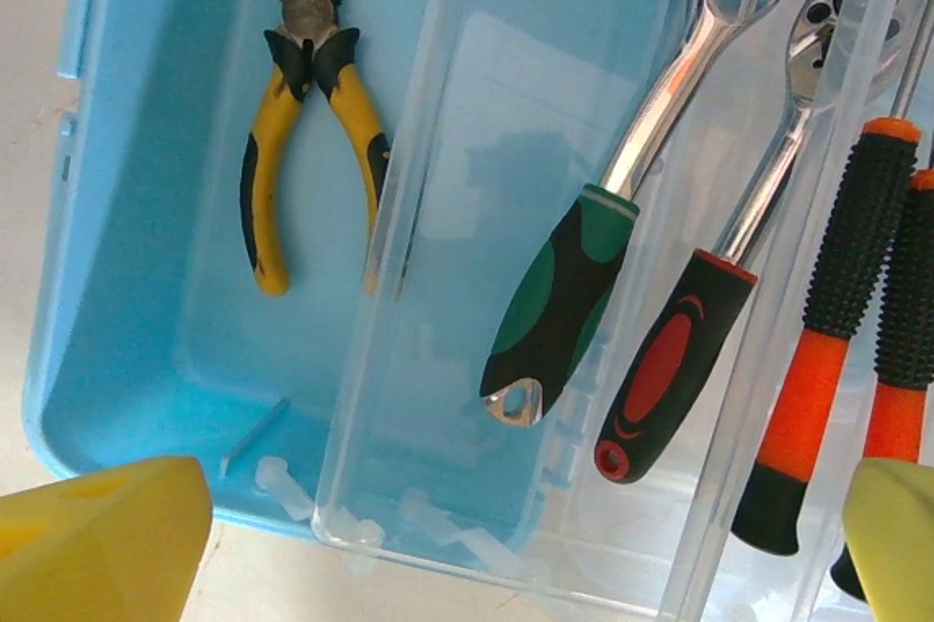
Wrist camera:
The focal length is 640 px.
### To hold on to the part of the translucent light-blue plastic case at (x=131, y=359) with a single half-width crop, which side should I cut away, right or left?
right

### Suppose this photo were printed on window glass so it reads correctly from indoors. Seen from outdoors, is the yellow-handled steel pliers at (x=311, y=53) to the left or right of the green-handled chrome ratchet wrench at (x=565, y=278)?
right

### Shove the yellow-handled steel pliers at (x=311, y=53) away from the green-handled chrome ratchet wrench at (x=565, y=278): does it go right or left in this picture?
left

